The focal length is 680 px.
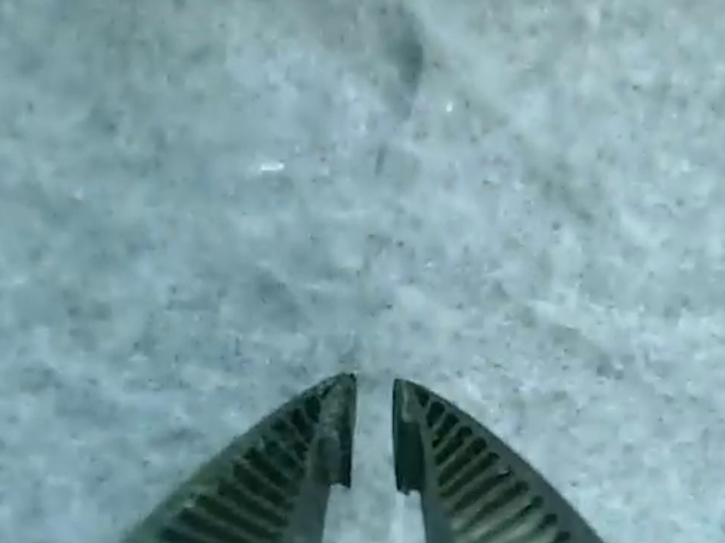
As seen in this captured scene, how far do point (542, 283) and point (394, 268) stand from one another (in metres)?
0.030

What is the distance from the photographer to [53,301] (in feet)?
0.437

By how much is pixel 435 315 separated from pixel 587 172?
1.70 inches

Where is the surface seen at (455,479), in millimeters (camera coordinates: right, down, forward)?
(14, 31, 99)

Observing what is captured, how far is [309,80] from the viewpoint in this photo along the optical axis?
139 mm

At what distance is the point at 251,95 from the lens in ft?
0.455

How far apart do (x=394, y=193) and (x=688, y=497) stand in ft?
0.277

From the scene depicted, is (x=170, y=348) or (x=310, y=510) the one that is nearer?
(x=310, y=510)

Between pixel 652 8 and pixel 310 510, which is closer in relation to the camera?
pixel 310 510

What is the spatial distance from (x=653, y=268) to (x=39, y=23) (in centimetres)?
13.1

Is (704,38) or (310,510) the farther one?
(704,38)

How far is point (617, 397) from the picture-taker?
13.2 cm

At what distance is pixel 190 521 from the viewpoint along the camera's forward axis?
0.088 m

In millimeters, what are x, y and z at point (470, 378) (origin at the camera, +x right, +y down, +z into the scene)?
(21, 21, 132)

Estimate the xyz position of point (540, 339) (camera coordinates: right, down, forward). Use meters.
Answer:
(0.036, 0.014, 0.133)

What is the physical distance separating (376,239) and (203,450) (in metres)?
0.051

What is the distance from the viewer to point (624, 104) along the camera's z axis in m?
0.138

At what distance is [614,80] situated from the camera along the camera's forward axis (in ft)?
0.454

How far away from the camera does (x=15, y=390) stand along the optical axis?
13.1 centimetres

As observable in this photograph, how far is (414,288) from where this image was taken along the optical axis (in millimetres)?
134

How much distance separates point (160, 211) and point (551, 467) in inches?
3.59
